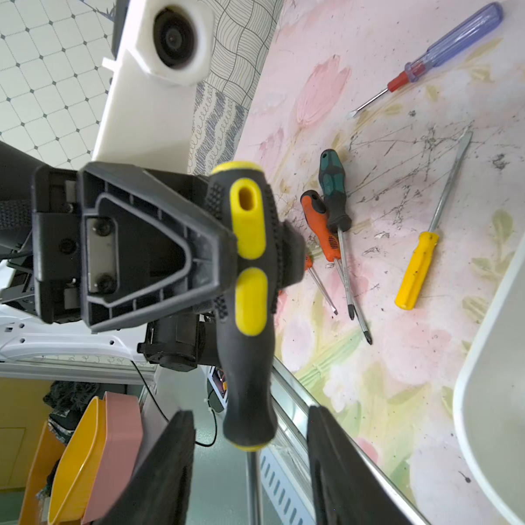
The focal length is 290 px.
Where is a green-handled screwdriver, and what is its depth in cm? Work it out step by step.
Pixel: (331, 172)
Edge pixels: (328, 149), (352, 319)
Apparent span = sqrt((352 - 328)**2 + (319 - 149)**2) = 172 px
True span ~ 20.2 cm
Distance from the camera = focal length * true span / apparent span = 290 * 20.2 / 172 = 34.1 cm
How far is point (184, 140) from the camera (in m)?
0.15
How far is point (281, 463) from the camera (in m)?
0.35
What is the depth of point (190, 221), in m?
0.08
